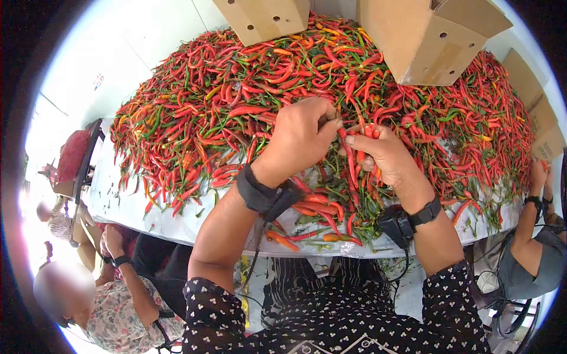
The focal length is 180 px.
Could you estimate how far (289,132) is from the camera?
0.199 m

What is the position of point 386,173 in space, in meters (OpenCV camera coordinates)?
(0.121, -0.020, 0.233)

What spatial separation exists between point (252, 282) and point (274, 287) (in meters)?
0.605

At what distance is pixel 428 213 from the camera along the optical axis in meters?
0.215

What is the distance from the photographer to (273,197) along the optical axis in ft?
0.823

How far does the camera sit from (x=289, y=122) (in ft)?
0.656

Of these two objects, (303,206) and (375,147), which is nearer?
(375,147)

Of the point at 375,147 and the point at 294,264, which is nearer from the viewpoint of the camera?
the point at 375,147

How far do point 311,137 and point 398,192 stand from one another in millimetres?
156

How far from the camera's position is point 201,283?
0.653 feet

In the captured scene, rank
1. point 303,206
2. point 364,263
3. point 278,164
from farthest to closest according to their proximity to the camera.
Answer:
point 364,263, point 303,206, point 278,164

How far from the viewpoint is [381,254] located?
274 millimetres

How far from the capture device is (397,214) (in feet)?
0.814

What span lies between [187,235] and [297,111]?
0.321 meters

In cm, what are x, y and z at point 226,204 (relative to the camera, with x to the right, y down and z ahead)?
(-9.8, 2.3, 23.0)

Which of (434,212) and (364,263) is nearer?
(434,212)

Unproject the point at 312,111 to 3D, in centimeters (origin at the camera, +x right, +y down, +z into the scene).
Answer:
(1.4, -8.6, 19.4)

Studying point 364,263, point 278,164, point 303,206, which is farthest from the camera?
point 364,263

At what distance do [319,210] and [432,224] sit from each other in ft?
0.592

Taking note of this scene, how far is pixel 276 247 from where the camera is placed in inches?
11.39

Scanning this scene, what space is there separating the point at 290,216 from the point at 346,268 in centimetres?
28.0

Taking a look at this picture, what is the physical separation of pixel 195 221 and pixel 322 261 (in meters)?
0.794

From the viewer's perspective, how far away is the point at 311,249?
283 mm
